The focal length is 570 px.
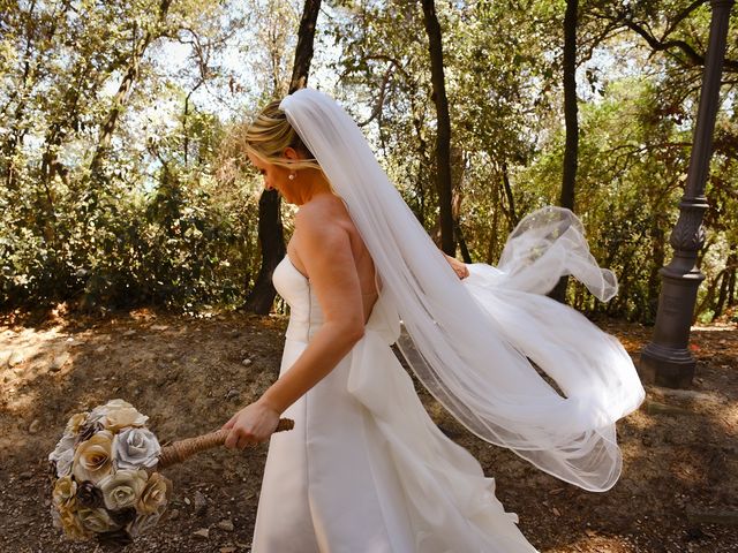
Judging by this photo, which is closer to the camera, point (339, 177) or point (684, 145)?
point (339, 177)

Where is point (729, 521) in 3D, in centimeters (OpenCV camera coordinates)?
(210, 143, 334)

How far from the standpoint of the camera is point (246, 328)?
5.40 meters

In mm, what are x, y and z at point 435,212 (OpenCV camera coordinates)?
(1214, -1171, 10477)

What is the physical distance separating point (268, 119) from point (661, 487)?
10.9 feet

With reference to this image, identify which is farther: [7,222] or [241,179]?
[241,179]

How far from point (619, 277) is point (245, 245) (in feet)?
19.5

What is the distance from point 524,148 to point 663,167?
230 cm

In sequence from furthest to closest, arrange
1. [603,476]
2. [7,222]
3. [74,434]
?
[7,222] > [603,476] > [74,434]

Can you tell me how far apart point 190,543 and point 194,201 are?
3964 millimetres

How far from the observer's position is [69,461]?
1.52 meters

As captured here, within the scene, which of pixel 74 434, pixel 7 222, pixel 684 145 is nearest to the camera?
pixel 74 434

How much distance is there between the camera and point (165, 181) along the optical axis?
615 centimetres

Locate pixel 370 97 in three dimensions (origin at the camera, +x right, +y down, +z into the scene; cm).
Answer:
(3, -321, 1026)

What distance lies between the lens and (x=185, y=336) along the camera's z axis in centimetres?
511

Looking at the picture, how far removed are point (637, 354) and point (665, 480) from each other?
2154 mm

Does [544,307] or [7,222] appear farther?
[7,222]

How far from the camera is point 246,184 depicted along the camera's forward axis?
10.6 m

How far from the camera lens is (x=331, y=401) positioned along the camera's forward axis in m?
1.83

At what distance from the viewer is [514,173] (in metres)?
10.7

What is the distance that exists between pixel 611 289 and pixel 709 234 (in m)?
11.2

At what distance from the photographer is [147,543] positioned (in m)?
3.19

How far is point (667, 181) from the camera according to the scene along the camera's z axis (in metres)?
9.08
